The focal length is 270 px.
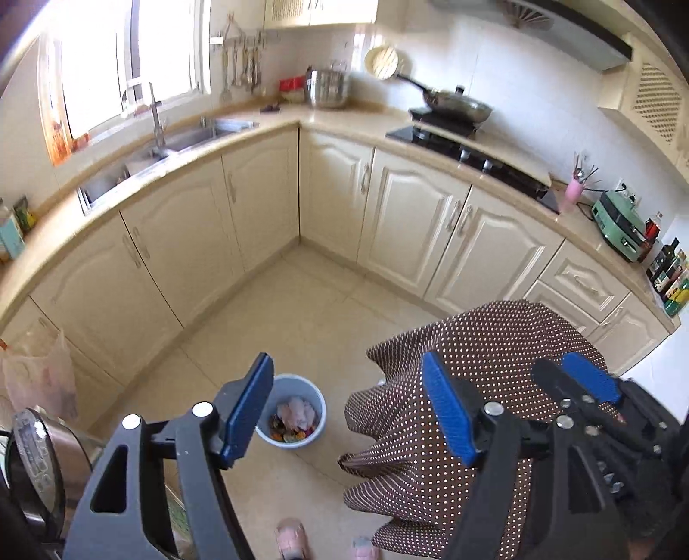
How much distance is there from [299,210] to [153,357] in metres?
1.057

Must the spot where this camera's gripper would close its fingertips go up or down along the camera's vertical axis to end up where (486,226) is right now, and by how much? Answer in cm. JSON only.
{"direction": "up", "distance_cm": 25.5}

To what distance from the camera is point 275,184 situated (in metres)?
1.114

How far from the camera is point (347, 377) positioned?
106.5 cm

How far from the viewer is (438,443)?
1.047 ft

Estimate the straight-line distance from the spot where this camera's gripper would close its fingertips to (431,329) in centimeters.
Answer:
40.9

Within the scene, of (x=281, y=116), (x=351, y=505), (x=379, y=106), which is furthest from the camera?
(x=379, y=106)

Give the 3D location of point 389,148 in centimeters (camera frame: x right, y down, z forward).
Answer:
(15.9, -51.7, 88.4)

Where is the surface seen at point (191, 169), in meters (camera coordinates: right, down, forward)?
(-0.514, -0.389, 0.704)

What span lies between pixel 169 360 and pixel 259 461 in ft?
2.037

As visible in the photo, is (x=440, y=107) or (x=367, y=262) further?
(x=367, y=262)

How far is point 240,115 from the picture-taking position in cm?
106.6

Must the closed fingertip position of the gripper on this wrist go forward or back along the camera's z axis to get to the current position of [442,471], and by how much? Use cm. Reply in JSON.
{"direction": "forward", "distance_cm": 15.9}

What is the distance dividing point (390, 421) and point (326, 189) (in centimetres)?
104.2

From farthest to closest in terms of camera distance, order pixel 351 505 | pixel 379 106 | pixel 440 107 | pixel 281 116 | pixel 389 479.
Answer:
pixel 379 106 > pixel 281 116 > pixel 440 107 > pixel 351 505 > pixel 389 479

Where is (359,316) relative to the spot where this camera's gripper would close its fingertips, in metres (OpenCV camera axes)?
(0.061, 0.107, 1.150)

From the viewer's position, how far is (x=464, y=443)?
0.068 m

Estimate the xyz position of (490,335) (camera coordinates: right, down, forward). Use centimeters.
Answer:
(27.5, 9.3, 45.0)

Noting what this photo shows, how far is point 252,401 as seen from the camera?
0.292 ft

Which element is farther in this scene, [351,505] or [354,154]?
[354,154]

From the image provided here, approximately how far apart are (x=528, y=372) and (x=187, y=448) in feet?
1.750

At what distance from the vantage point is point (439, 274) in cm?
112.8

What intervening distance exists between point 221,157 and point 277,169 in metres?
0.319

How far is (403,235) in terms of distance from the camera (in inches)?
43.75

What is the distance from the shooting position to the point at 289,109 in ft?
3.840

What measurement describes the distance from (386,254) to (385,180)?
369 millimetres
